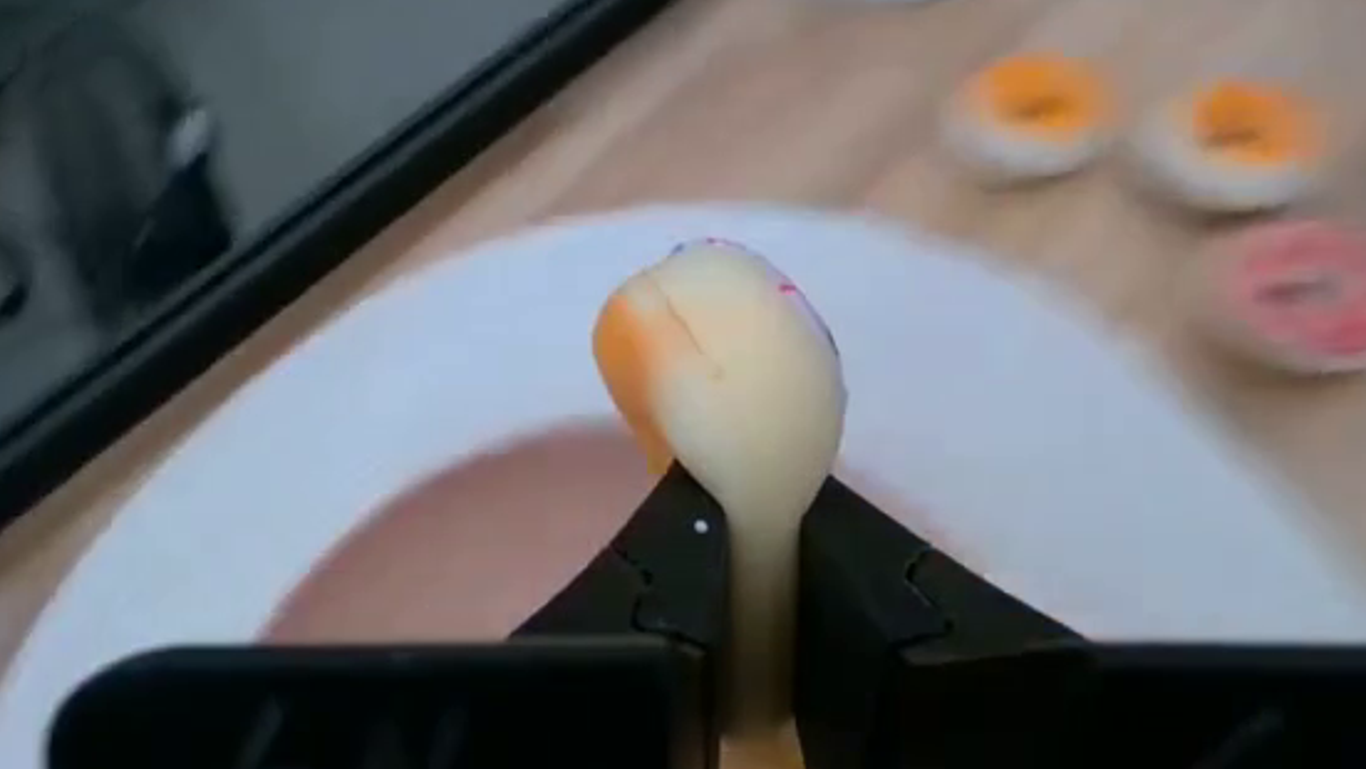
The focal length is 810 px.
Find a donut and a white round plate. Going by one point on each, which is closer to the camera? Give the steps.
Donut: pixel (1027, 112), depth ≈ 26.5 cm
White round plate: pixel (1027, 432), depth ≈ 22.5 cm
Compare the depths: 22.5 < 26.5
Closer to the camera: white round plate
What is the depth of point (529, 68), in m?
0.322
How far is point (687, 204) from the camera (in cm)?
29.2
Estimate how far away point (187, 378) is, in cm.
28.3
